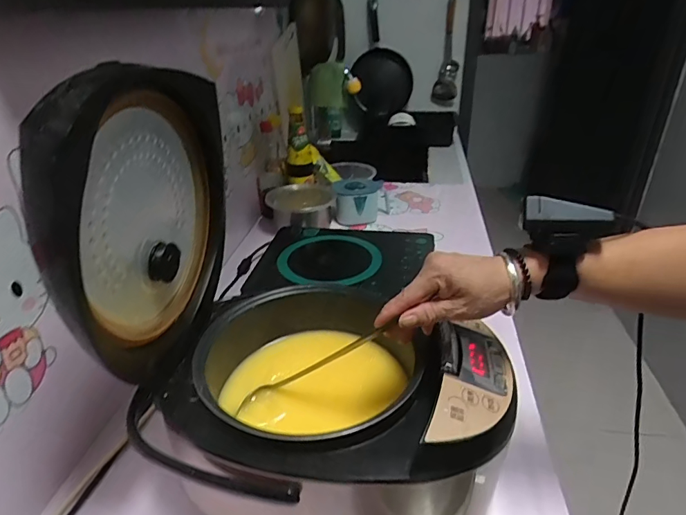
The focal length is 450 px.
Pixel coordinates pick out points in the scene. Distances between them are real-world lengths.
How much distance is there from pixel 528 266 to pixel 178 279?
34.6 cm

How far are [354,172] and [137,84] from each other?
93.9 cm

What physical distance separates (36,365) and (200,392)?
21.1 cm

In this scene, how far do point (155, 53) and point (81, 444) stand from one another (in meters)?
0.549

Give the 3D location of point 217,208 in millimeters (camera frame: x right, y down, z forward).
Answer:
(-150, -59, 539)

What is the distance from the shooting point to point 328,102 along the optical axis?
4.881ft

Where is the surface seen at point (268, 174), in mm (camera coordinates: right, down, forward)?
(-187, -208, 1133)

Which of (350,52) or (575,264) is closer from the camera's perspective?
(575,264)

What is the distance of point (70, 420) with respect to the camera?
555mm

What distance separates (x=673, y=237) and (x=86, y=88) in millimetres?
469

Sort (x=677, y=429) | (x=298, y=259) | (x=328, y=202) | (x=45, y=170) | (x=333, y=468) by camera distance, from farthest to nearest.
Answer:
1. (x=677, y=429)
2. (x=328, y=202)
3. (x=298, y=259)
4. (x=333, y=468)
5. (x=45, y=170)

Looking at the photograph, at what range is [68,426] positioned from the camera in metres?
0.553

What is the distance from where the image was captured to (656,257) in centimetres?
37.5

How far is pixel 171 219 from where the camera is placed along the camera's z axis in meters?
0.472

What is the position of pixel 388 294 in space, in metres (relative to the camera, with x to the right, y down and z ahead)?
(0.082, 0.066, 0.803)

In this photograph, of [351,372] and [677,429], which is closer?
[351,372]

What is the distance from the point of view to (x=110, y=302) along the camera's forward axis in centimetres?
37.8

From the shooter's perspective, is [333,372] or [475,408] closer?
[475,408]

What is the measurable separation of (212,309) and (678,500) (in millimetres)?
1701

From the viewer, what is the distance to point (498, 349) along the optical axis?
461mm

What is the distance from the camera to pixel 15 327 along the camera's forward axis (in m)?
0.456

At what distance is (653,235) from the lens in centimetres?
38.3

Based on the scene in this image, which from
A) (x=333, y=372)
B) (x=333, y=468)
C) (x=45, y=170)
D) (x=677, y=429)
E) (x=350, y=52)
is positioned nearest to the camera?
(x=45, y=170)
